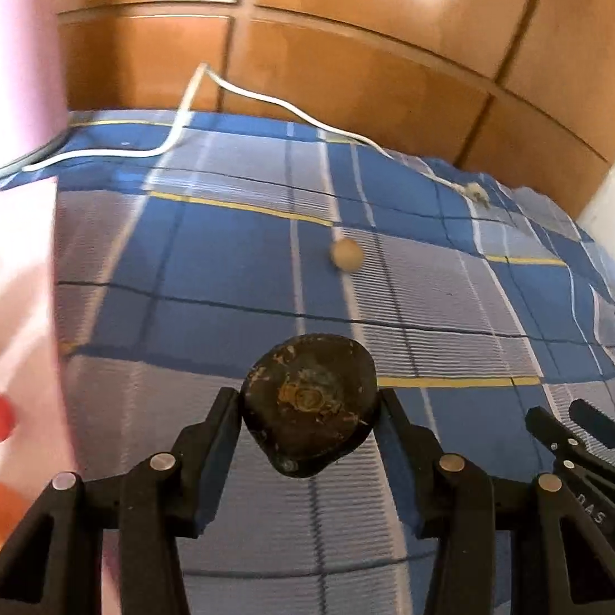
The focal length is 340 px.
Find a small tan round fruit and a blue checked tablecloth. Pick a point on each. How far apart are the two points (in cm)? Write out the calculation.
Small tan round fruit: pixel (346, 254), depth: about 25.2 cm
Blue checked tablecloth: pixel (420, 296), depth: about 26.8 cm
Gap across the image: about 7.0 cm
Depth gap = 26.8 - 25.2 = 1.6 cm
Straight-line distance = sqrt(gap across the image^2 + depth gap^2) = sqrt(7.0^2 + 1.6^2) = 7.2 cm
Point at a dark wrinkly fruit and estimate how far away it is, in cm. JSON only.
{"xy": [308, 402], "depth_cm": 10.2}
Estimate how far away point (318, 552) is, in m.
0.128
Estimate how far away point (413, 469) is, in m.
0.070
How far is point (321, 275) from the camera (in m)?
0.254
